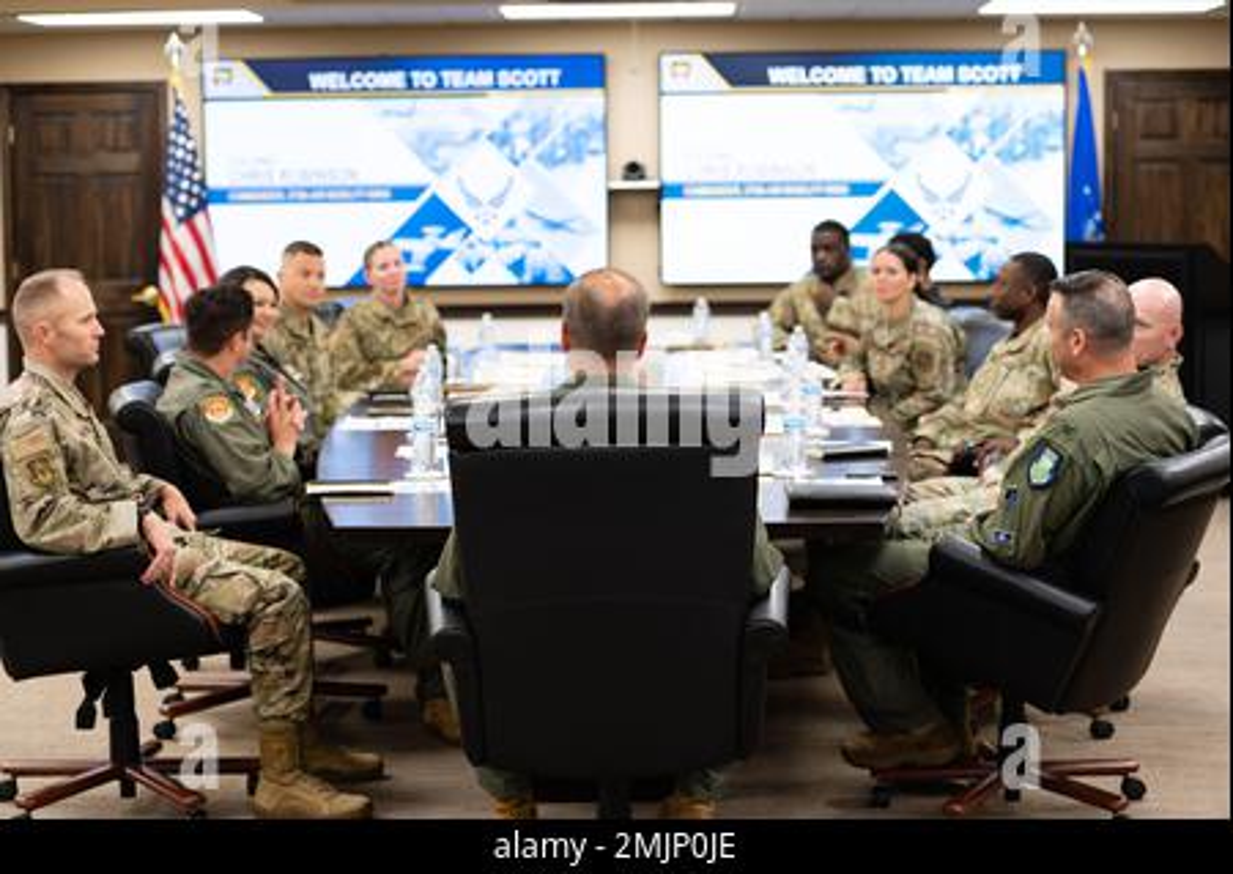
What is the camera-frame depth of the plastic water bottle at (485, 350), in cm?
684.4
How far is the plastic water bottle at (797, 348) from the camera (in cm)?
537.1
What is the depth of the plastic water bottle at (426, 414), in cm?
406.6
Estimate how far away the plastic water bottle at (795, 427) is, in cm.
401.2
